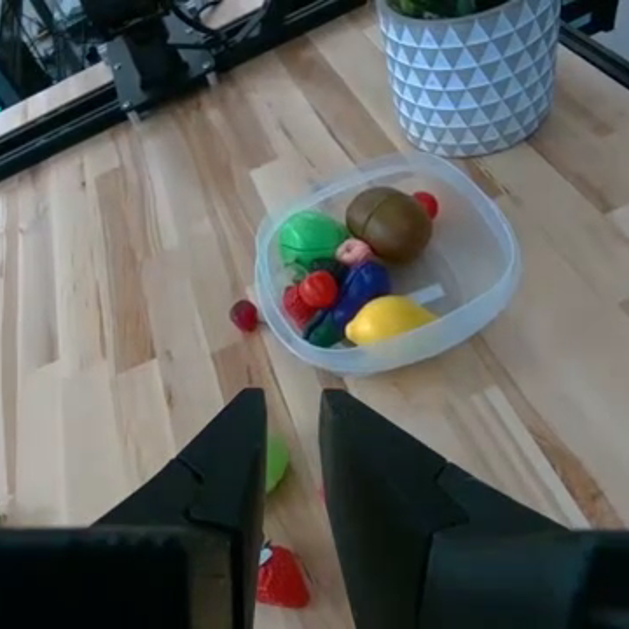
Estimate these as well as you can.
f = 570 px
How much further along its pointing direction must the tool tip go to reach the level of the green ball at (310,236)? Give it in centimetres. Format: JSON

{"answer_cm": 31.7}

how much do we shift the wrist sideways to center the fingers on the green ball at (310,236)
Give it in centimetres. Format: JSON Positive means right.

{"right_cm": 3.2}

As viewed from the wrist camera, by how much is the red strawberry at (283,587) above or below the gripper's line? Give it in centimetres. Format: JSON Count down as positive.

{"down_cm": 18.9}

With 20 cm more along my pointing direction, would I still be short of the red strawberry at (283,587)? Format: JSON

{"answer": false}

